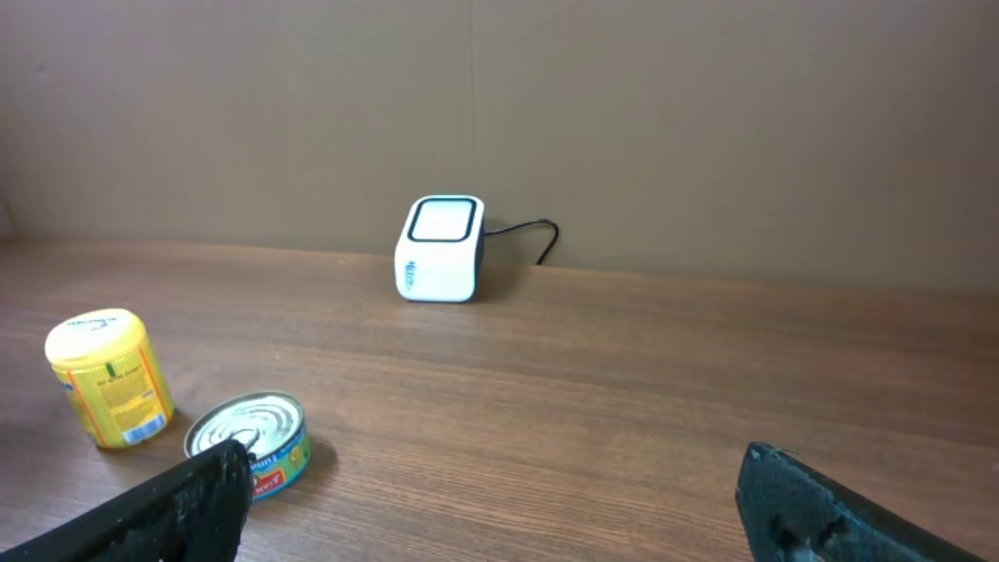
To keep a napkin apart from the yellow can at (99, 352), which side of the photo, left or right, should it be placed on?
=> right
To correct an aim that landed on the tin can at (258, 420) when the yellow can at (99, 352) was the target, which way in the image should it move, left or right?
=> left
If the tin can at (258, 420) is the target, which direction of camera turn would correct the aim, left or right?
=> left
